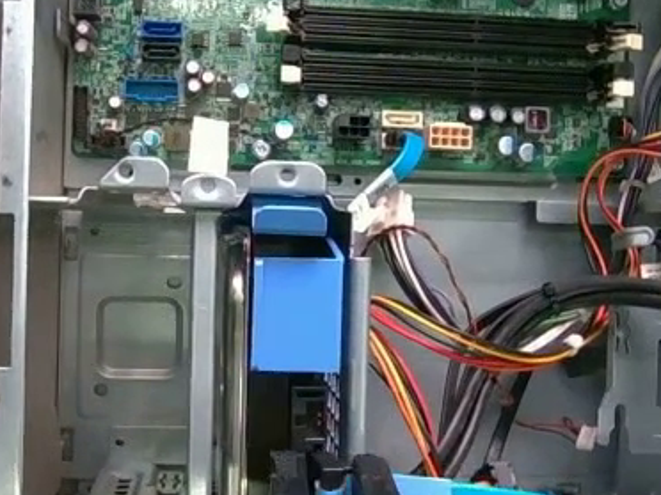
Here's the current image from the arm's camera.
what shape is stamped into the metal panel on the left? there's a square outline with rounded corners pressed into it.
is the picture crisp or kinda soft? it's a bit soft and grainy, with fine details blurred.
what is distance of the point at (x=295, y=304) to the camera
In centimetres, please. About 16.4 cm
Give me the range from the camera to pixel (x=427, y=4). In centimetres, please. About 31.4 cm
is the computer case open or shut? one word open
